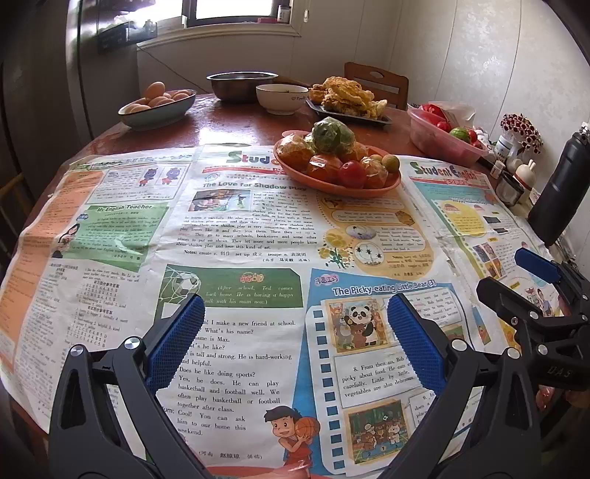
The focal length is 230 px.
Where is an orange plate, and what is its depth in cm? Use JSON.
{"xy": [381, 192], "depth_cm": 22.1}
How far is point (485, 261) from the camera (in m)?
0.201
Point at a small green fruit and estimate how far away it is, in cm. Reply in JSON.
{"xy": [391, 162], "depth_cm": 24.6}
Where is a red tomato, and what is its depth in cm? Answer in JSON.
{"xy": [351, 174], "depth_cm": 20.8}
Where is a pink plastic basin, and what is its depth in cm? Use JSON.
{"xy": [439, 142], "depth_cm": 34.5}
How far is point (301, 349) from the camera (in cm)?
13.0
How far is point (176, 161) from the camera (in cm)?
26.2
